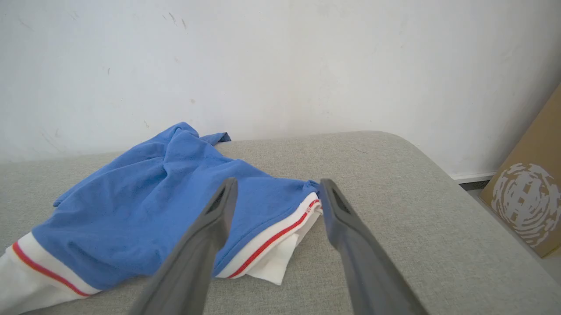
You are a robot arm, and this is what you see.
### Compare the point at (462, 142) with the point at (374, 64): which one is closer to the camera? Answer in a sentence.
In the depth comparison of the point at (462, 142) and the point at (374, 64), the closer one is the point at (374, 64).

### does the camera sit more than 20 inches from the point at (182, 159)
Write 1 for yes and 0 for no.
0

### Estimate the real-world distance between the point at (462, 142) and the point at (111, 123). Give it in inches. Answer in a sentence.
The point at (462, 142) and the point at (111, 123) sit about 36.0 inches from each other.

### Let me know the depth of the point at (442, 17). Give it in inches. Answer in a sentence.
The z-distance from the camera to the point at (442, 17) is 16.1 inches.

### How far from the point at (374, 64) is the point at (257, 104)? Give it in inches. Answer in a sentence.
A string stretched from the point at (257, 104) to the point at (374, 64) would measure 10.6 inches.

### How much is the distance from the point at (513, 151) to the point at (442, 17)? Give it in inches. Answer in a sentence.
The real-world distance between the point at (513, 151) and the point at (442, 17) is approximately 17.7 inches.

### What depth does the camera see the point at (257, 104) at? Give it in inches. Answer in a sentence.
The camera is separated from the point at (257, 104) by 19.6 inches.

